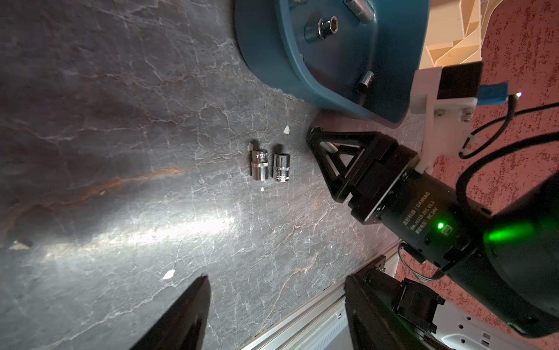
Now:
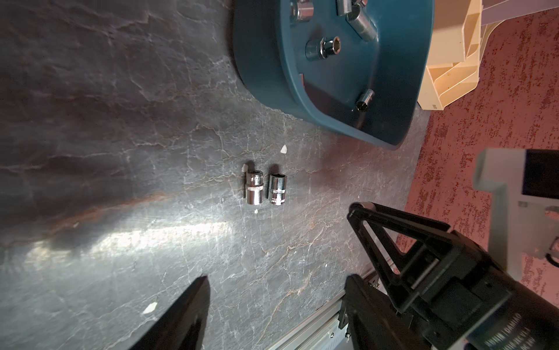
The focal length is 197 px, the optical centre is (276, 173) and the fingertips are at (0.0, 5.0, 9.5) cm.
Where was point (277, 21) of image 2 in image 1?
[276, 2]
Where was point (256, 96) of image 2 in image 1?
[259, 76]
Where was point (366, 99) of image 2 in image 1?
[366, 80]
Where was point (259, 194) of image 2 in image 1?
[265, 171]
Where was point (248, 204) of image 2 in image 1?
[255, 181]
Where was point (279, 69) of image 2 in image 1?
[280, 48]
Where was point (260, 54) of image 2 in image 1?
[261, 32]
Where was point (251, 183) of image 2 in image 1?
[256, 160]
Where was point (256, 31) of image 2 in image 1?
[257, 10]
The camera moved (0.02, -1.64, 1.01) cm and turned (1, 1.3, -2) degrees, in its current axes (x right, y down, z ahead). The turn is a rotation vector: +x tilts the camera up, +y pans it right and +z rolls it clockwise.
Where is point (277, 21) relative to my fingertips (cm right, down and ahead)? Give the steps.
In image 1: (276, 2)
Lens distortion: small, but non-square pixels can throw off triangulation
Estimated depth ~ 8.8 cm
Right of the camera ~ 0.0 cm
Down from the camera ~ -6.4 cm
From the fingertips = (right, down, depth) - fingertips = (0.0, -6.4, 8.8) - (0.0, 5.0, 9.5) = (0.0, -11.4, -0.7) cm
Is that point where the fingertips would close? no
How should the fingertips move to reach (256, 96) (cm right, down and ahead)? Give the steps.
In image 1: (259, 76)
Lens distortion: small, but non-square pixels can throw off triangulation
Estimated depth ~ 14.6 cm
Right of the camera ~ -1.5 cm
Down from the camera ~ -5.4 cm
From the fingertips = (right, down, depth) - fingertips = (-1.5, -5.4, 14.6) - (0.0, 5.0, 9.5) = (-1.5, -10.4, 5.1) cm
Is that point where the fingertips would close? no
